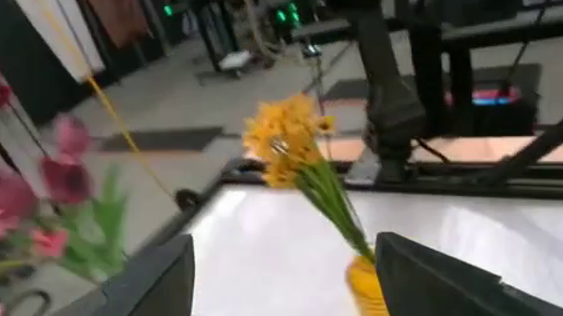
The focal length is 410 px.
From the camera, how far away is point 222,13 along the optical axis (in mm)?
4876

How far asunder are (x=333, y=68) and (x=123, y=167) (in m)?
2.233

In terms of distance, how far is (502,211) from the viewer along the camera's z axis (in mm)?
619

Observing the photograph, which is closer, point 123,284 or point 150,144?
point 123,284

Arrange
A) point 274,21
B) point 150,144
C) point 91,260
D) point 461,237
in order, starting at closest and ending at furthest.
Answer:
point 91,260
point 461,237
point 150,144
point 274,21

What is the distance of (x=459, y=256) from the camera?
1.845ft

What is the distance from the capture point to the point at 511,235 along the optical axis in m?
0.576

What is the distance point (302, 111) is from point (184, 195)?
1.703ft

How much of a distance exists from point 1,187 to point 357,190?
22.82 inches

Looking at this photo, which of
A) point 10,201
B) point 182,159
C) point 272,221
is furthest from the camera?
point 182,159

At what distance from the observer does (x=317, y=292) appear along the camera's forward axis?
563mm

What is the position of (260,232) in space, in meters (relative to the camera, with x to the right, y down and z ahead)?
(-0.038, 0.134, 0.717)

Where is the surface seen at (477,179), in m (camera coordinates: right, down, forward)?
(0.304, 0.035, 0.661)

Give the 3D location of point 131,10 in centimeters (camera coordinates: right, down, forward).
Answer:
(-201.8, -198.1, 541.4)

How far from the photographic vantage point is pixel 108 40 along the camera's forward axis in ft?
17.619

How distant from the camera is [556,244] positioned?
1.786 ft

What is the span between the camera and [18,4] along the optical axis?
433.4 centimetres

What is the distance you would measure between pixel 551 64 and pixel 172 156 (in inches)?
113.46

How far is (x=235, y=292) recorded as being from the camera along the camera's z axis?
602 millimetres

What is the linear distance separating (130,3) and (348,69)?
10.575ft

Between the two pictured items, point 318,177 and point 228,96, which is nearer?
point 318,177

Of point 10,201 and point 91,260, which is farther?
point 91,260

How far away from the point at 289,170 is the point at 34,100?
508.5cm
